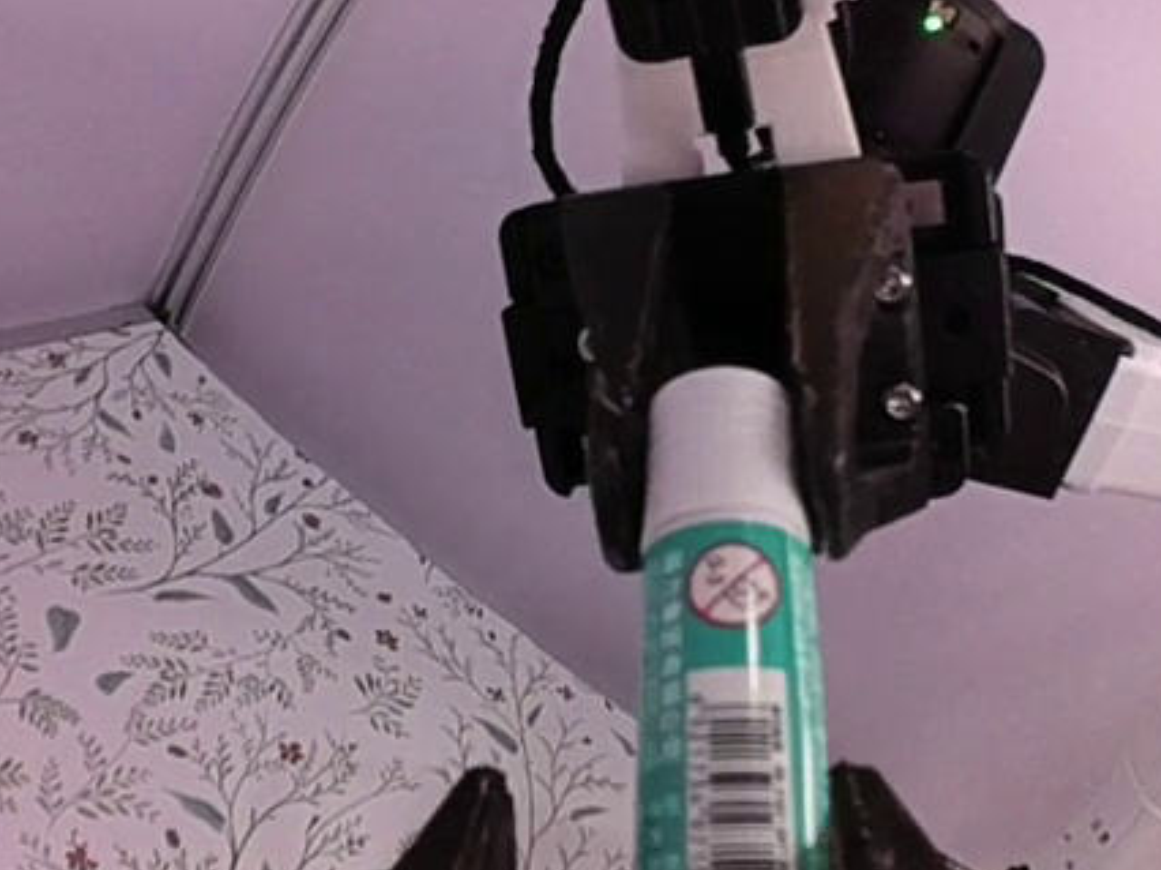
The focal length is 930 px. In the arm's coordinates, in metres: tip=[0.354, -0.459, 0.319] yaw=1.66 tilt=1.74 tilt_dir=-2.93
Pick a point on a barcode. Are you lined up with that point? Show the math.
Barcode: at (739, 729)
Where the gripper would land if lowered straight down: (671, 805)
Offset right in the picture ≈ -0.005 m (measured parallel to the ground, though from here the point appears right of the landing spot)
Offset up in the picture ≈ -0.009 m (measured parallel to the ground, though from here the point appears above the landing spot)
Picture right, in the arm's axes = (cos(yaw), sin(yaw)) = (cos(1.66), sin(1.66)) = (-0.089, 0.996)
Picture up, in the arm's axes = (-sin(yaw), cos(yaw)) = (-0.996, -0.089)
Move = offset right * picture right + offset up * picture up = -0.005 * (-0.089, 0.996) + (-0.009) * (-0.996, -0.089) = (0.009, -0.004) m
Goal = tip + move = (0.354, -0.459) + (0.009, -0.004) = (0.363, -0.463) m
Length of the move = sqrt(0.009^2 + (-0.004)^2) = 0.010 m
Lined up (within 0.02 m)? 0.010 < 0.02, so yes
